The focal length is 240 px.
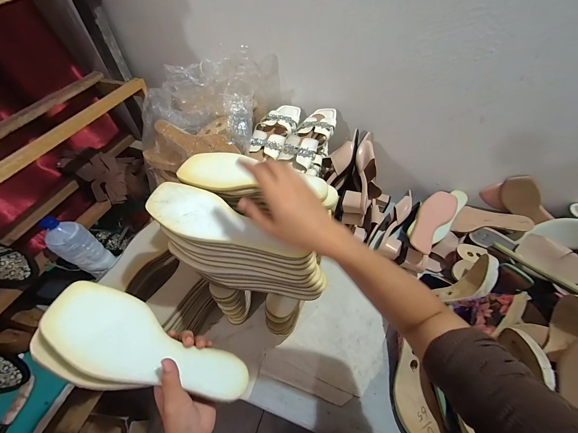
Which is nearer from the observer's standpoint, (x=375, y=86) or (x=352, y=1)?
(x=352, y=1)

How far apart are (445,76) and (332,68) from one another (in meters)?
0.269

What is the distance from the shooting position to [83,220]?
0.725 meters

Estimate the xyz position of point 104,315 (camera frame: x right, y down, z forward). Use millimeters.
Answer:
(-213, 115, 281)

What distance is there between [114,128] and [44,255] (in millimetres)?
543

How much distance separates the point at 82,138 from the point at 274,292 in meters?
0.959

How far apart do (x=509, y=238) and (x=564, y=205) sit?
15.7 centimetres

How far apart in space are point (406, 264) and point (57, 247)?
905mm

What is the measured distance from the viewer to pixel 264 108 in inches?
27.29

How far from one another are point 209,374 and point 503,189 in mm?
835

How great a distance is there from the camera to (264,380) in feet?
1.739

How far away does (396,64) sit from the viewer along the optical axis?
0.593 meters

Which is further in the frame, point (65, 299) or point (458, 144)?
point (458, 144)

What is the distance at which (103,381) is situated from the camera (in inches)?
10.11

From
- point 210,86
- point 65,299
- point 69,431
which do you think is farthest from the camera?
point 69,431

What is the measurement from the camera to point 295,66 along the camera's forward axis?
25.63 inches

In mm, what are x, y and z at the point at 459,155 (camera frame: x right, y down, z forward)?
(471, -168, 672)

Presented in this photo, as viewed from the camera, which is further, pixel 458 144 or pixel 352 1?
pixel 458 144

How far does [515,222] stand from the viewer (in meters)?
0.681

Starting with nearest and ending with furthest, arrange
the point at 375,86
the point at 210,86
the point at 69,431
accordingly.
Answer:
the point at 210,86
the point at 375,86
the point at 69,431

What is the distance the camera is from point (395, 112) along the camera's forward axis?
26.51 inches

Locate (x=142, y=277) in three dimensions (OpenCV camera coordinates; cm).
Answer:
(-30.0, 12.5, 49.9)

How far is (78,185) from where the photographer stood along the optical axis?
2.755ft
